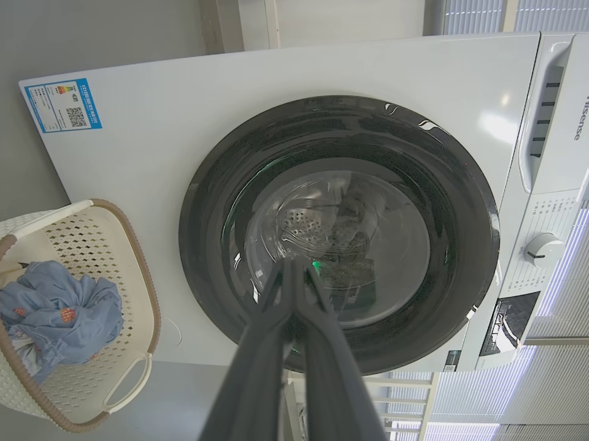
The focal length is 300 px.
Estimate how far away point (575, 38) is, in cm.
31.1
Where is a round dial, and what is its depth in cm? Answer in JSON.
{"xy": [545, 247], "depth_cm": 43.3}
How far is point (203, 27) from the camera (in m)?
0.964
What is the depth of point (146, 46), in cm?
71.8
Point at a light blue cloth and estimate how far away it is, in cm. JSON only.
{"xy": [46, 291], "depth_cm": 37.3}
